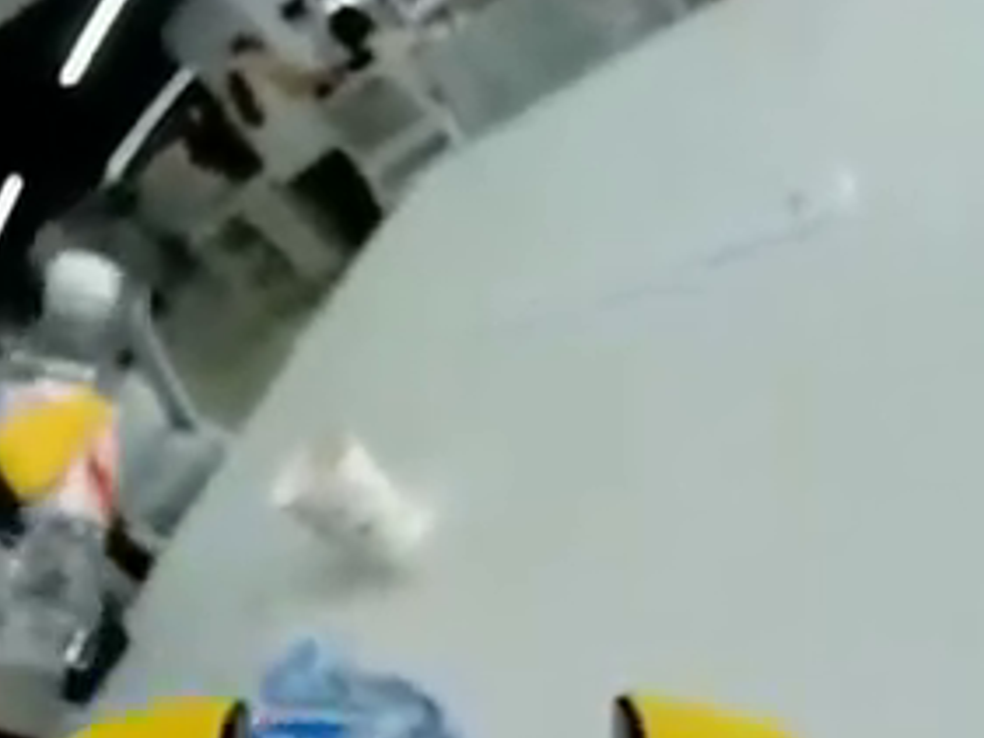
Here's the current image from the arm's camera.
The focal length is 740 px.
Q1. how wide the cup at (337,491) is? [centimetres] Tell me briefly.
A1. The cup at (337,491) is roughly 5.6 cm across.

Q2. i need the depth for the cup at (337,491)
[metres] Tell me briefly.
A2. The depth of the cup at (337,491) is 0.431 m.

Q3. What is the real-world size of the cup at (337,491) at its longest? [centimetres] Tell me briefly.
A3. The actual length of the cup at (337,491) is close to 10.2 cm.

